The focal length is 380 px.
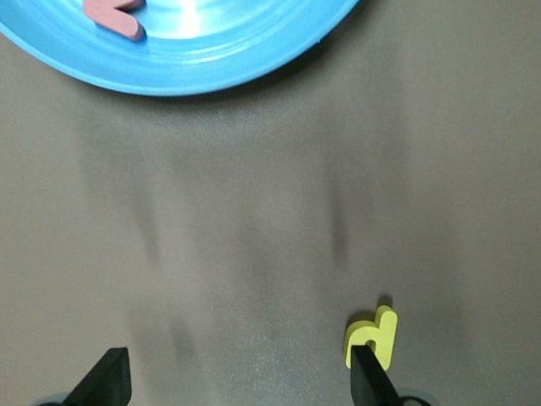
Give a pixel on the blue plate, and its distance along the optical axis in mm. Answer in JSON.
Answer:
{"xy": [245, 53], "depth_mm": 160}

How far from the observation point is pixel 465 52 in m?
0.175

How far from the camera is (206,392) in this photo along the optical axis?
0.201 meters

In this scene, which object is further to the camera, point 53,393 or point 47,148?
point 53,393

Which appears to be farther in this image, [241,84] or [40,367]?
[40,367]

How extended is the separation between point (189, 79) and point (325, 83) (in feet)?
0.205

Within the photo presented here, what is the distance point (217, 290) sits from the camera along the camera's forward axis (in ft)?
0.629

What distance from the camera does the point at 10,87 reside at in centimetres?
17.6

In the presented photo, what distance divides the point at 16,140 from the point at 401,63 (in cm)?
18.7

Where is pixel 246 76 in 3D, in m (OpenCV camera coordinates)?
(-0.009, -0.051, 0.151)

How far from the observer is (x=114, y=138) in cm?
18.0

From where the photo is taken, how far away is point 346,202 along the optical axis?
18.5 cm

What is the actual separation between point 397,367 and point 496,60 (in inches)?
6.34

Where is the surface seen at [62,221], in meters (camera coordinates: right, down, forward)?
(-0.105, 0.009, 0.186)

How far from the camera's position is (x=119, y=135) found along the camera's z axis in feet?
0.589

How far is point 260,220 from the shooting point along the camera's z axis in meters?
0.186

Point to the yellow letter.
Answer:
(372,338)

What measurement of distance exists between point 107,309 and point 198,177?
0.086 meters
